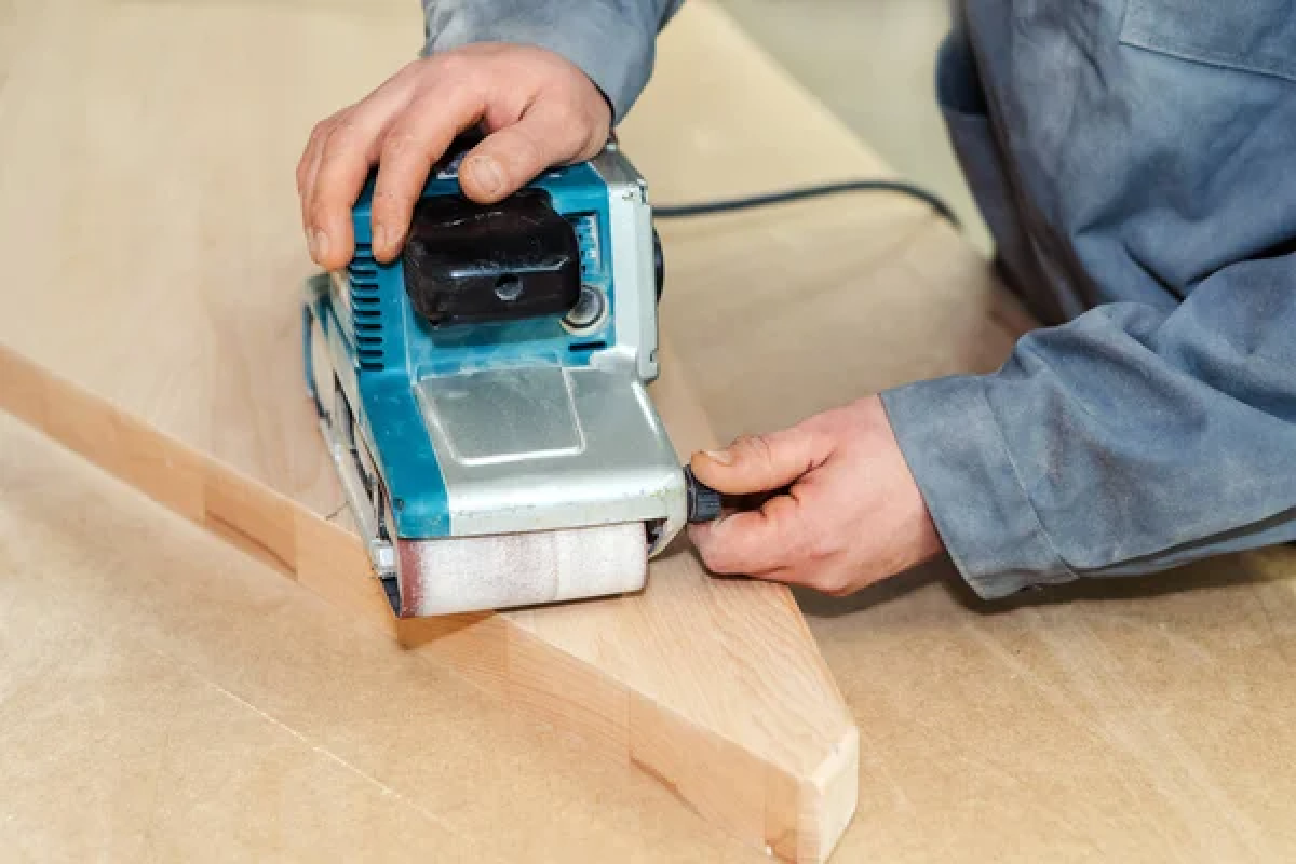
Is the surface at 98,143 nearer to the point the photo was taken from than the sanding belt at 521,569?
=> No.
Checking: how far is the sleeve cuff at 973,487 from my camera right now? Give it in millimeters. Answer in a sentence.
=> The distance between the lens and the sleeve cuff at 973,487 is 1099 mm.
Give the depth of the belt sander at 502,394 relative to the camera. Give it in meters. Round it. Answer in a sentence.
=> The belt sander at 502,394 is at a depth of 1.10 m.
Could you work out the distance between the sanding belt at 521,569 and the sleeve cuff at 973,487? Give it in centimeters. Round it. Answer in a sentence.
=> The sanding belt at 521,569 and the sleeve cuff at 973,487 sit about 21 cm from each other.
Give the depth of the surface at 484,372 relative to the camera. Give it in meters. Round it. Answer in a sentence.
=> In this image, the depth of the surface at 484,372 is roughly 1.11 m.
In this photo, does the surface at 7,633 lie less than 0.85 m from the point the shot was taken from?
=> No.
